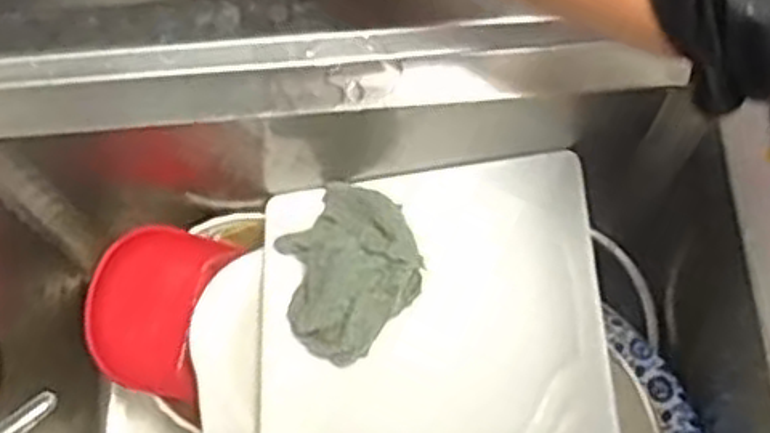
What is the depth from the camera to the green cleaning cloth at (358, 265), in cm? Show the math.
Edges: (403, 213), (290, 330)
Physical span parallel to the image plane ~ 10.4 cm
Span in pixels = sqrt((403 - 290)**2 + (330 - 213)**2) = 163 px
Focal length ~ 980 px
Depth = focal length * physical span / span in pixels = 980 * 10.4 / 163 = 62.5 cm
